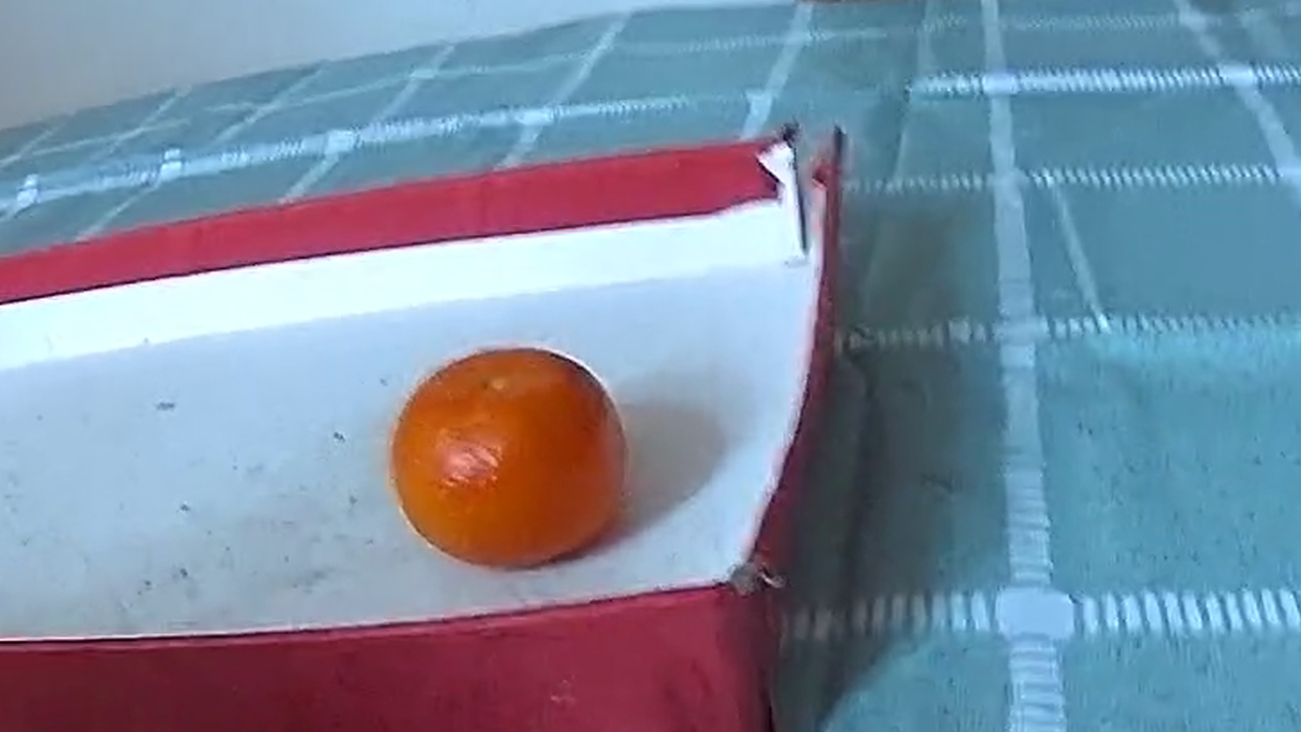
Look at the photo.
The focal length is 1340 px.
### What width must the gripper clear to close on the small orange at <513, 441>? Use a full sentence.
The width across the small orange at <513, 441> works out to 4.4 cm.

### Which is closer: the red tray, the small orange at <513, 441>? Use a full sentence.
In this photo, of the red tray and the small orange at <513, 441>, the one closer to the camera is the small orange.

